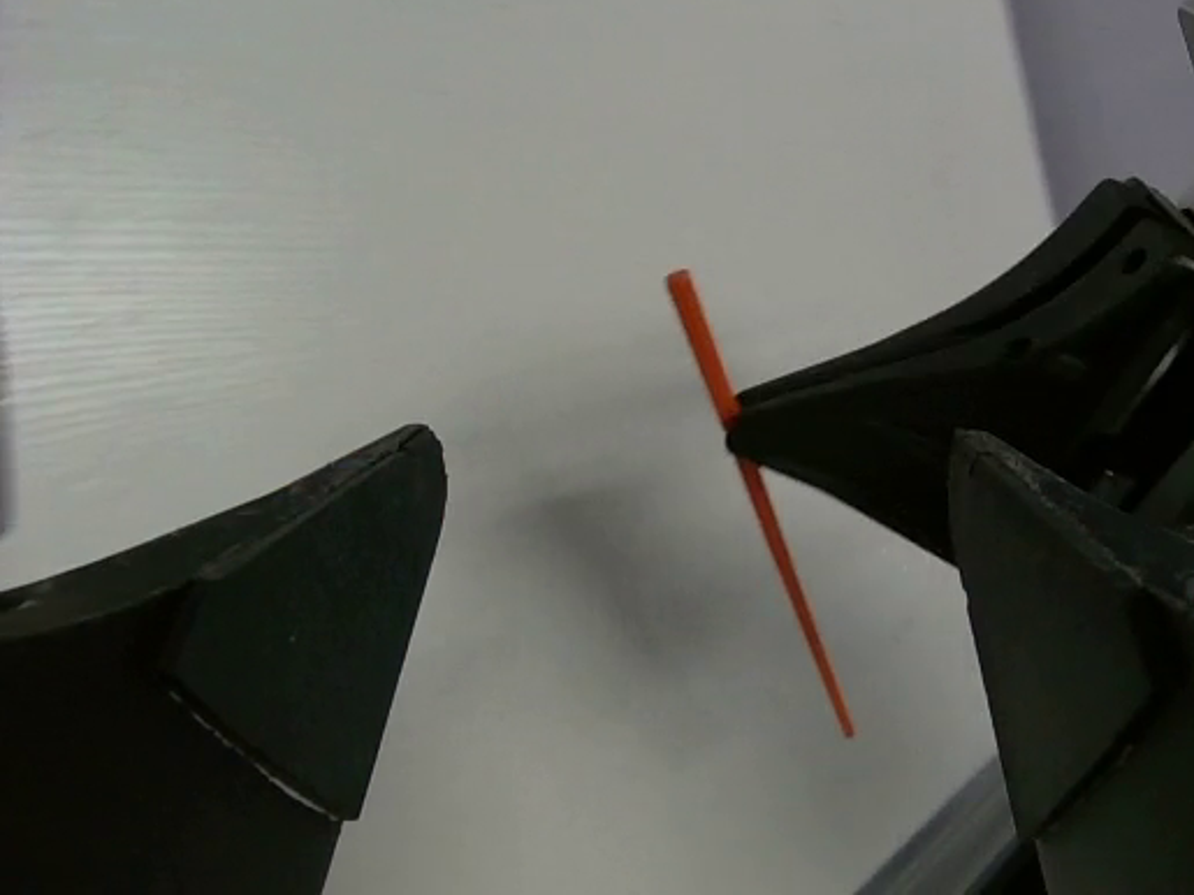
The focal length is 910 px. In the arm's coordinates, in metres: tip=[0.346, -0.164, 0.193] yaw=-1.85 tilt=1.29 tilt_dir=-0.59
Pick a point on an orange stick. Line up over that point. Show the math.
Orange stick: pixel (708, 372)
Where the gripper would land: (256, 515)
Offset right in the image ~ 0.067 m
Offset up in the image ~ 0.036 m
Image right, in the arm's axes = (cos(yaw), sin(yaw)) = (cos(-1.85), sin(-1.85)) = (-0.276, -0.961)
Image up, in the arm's axes = (-sin(yaw), cos(yaw)) = (0.961, -0.276)
Move = offset right * image right + offset up * image up = 0.067 * (-0.276, -0.961) + 0.036 * (0.961, -0.276) = (0.016, -0.074) m
New position = tip + move = (0.346, -0.164) + (0.016, -0.074) = (0.362, -0.238) m
Distance to move = sqrt(0.016**2 + (-0.074)**2) = 0.076 m
Lined up already (within 0.02 m)? 0.076 >= 0.02, so no
